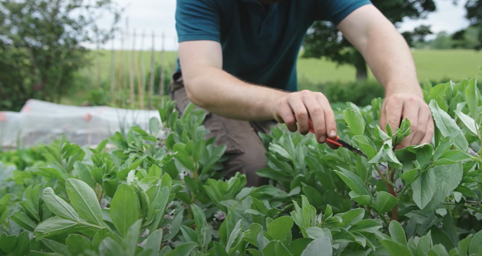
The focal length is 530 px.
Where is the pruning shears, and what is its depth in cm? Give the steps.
Pixel: (342, 143)
Endpoints: (294, 117), (386, 167)
Size in pixels = √((386 - 294)² + (167 - 117)²) = 105 px
Real size ≈ 29.0 cm
Distance = focal length × real size / size in pixels = 530 × 29.0 / 105 = 146.4 cm
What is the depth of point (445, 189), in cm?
127.4
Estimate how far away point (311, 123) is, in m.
1.492
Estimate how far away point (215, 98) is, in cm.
185.4
